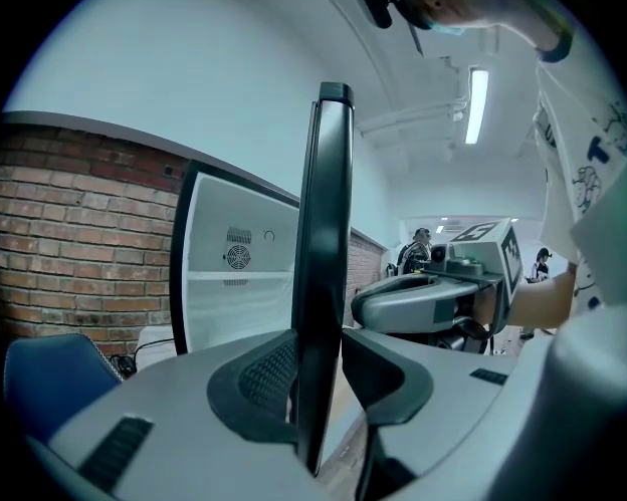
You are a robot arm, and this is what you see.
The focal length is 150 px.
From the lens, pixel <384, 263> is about 288.4 centimeters away.
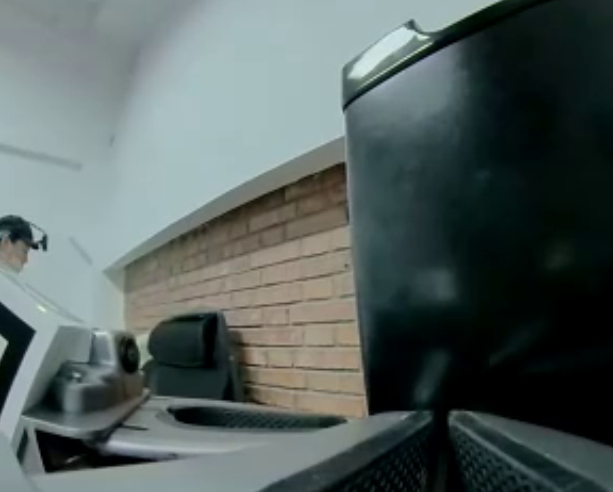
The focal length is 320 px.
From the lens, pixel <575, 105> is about 8.4 centimeters away.
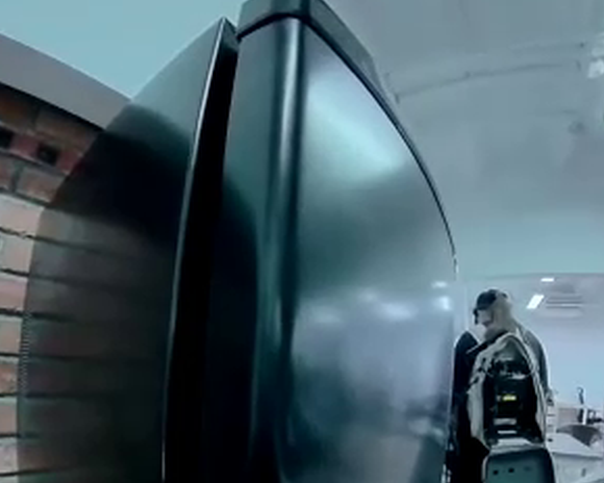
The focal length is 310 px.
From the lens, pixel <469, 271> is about 302.8 centimeters away.
